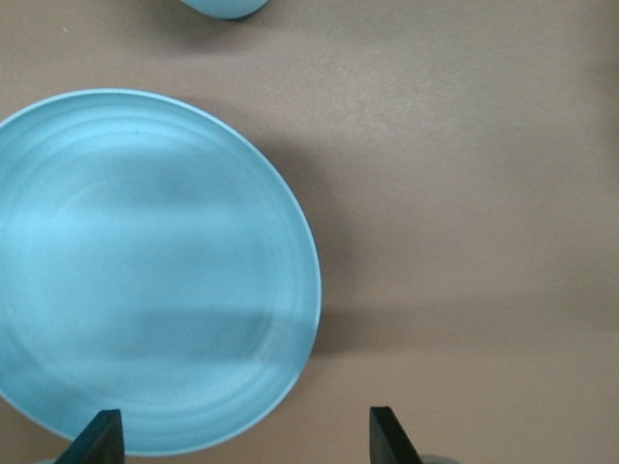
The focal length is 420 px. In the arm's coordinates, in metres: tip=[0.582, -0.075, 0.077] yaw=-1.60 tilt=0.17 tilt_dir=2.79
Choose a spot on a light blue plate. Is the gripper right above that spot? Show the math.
Light blue plate: pixel (127, 259)
Going straight down, the gripper lands at: (261, 330)
Error right in the image ≈ -0.076 m
Error up in the image ≈ 0.040 m
Image right, in the arm's axes = (cos(yaw), sin(yaw)) = (cos(-1.60), sin(-1.60)) = (-0.029, -1.000)
Image up, in the arm's axes = (-sin(yaw), cos(yaw)) = (1.000, -0.029)
Move = error right × image right + error up × image up = -0.076 × (-0.029, -1.000) + 0.040 × (1.000, -0.029) = (0.042, 0.075) m
New position = tip + move = (0.582, -0.075) + (0.042, 0.075) = (0.624, 0.000) m
Distance to move = √(0.042² + 0.075²) = 0.086 m
Lined up (within 0.02 m)? 0.086 ≥ 0.02, so no
